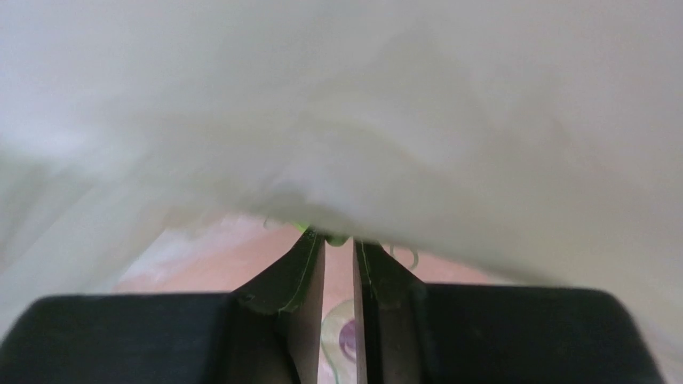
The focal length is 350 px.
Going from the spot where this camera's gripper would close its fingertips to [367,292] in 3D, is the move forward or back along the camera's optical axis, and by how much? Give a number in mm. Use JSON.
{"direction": "back", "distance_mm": 73}

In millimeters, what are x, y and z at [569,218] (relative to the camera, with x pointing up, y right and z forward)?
(-15, 127, 186)

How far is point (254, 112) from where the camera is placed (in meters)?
0.181

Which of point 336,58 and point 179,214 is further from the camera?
point 179,214

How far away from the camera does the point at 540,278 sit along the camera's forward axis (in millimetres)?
203

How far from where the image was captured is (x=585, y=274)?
0.199 metres

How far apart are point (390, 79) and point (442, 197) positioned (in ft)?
0.229

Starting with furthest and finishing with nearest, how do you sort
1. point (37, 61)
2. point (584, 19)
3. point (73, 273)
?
point (73, 273)
point (37, 61)
point (584, 19)

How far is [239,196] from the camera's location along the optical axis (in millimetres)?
201

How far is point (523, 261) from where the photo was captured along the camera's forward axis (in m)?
0.200

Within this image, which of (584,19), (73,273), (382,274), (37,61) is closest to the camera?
(382,274)

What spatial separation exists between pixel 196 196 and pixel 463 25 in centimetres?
16.7

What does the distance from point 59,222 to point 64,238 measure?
0.011 metres

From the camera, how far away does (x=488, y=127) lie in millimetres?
171

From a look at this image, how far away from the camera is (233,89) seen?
0.178m

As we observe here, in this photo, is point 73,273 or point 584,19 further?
point 73,273

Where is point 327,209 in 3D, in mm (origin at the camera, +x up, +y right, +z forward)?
(-11, -6, 196)

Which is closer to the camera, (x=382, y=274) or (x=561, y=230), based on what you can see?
(x=382, y=274)

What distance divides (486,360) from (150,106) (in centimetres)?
20.2

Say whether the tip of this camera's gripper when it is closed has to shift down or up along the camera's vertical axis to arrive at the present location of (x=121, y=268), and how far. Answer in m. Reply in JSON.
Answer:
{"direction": "down", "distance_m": 0.031}

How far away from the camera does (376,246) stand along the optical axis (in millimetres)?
112

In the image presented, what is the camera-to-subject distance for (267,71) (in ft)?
0.565

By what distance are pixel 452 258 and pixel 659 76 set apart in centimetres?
12.9

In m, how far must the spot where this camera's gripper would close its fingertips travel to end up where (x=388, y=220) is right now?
0.054

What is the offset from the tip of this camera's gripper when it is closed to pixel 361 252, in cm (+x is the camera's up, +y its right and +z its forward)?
(-0.2, 0.8, -4.4)

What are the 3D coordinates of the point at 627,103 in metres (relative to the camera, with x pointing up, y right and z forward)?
(0.041, 0.135, 0.158)

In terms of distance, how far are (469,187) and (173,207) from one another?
17.2cm
